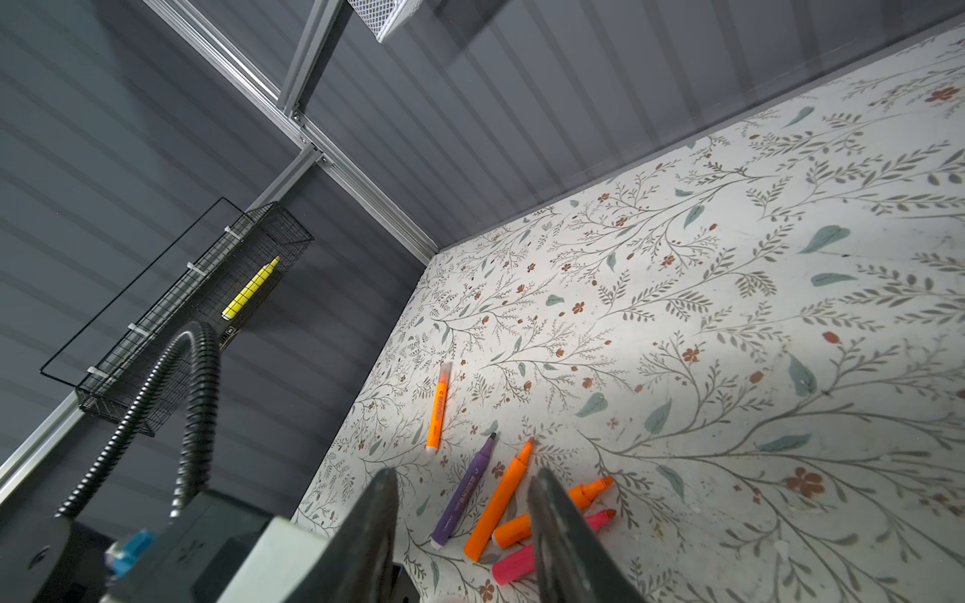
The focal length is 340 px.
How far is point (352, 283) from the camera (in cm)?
82.2
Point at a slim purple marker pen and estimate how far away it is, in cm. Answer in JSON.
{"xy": [477, 468], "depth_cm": 37.3}
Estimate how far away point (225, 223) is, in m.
0.672
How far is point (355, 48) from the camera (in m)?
0.596
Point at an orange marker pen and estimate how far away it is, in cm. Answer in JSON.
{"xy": [447, 365], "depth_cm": 54.5}
